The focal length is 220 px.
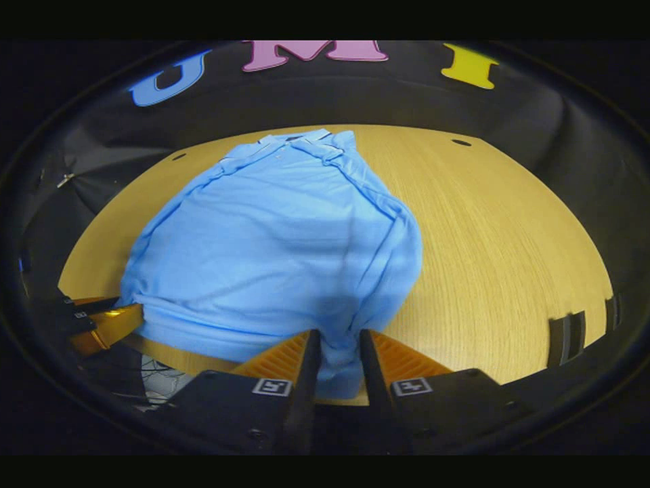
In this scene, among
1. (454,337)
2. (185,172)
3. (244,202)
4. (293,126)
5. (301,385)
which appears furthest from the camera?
(293,126)

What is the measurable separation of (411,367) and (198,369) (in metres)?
0.164

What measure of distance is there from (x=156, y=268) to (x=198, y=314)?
10.9 centimetres

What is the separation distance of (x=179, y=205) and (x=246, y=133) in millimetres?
508

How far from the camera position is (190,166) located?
461 mm

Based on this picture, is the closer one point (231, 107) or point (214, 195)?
point (214, 195)

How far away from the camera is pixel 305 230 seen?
0.230 metres

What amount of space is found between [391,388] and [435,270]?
0.148 metres

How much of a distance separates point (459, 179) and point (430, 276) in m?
0.241

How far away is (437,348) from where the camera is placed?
13.0cm

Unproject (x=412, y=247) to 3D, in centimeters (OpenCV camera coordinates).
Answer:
(8.3, 0.4, 19.4)

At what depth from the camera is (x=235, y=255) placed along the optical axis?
0.210m

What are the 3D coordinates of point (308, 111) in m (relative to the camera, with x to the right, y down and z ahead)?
(-0.059, -0.471, 0.559)

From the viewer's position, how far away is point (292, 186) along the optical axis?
30.0 centimetres

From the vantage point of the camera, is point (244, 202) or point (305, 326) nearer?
point (305, 326)

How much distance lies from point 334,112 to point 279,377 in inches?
28.37

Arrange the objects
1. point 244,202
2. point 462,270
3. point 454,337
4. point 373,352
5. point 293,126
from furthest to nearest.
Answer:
point 293,126 → point 244,202 → point 462,270 → point 454,337 → point 373,352

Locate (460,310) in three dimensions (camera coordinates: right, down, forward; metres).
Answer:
(0.113, 0.064, 0.149)

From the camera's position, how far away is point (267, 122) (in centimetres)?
60.3

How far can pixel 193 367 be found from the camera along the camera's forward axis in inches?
5.11

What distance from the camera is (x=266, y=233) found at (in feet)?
0.759

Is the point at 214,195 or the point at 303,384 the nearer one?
the point at 303,384

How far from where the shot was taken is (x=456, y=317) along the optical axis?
145 mm
